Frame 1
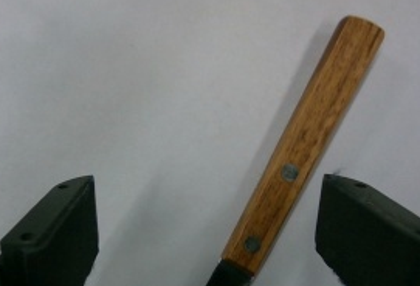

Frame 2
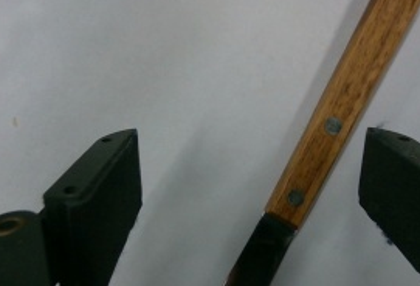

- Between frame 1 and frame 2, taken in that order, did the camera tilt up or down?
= down
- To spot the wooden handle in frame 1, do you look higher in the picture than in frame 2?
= no
